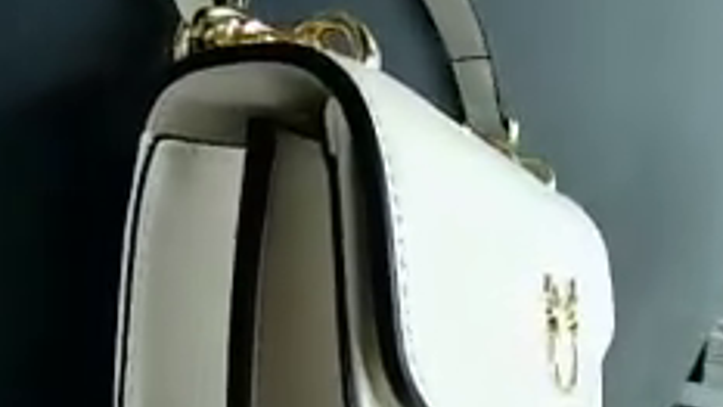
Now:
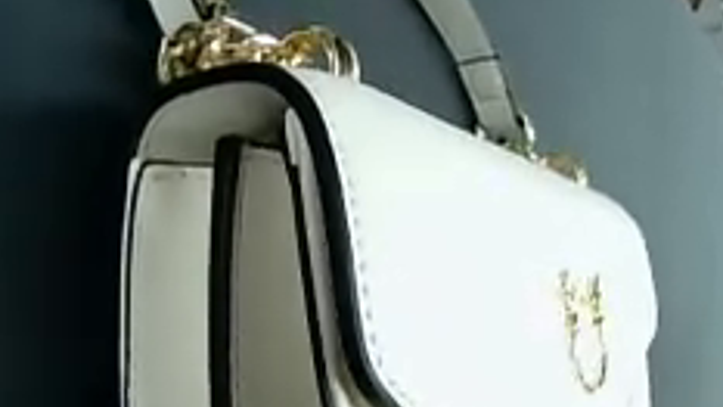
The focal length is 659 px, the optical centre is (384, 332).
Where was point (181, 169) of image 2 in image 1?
moved
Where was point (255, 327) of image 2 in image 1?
moved
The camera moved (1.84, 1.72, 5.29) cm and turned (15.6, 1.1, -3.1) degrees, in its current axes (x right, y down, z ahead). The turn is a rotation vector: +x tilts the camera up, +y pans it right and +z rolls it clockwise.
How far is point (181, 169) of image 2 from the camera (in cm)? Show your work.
In image 1: it moved, so can't triangulate
Depth ≈ 12.2 cm
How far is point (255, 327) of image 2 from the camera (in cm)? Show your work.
In image 1: it moved, so can't triangulate
Depth ≈ 11.1 cm
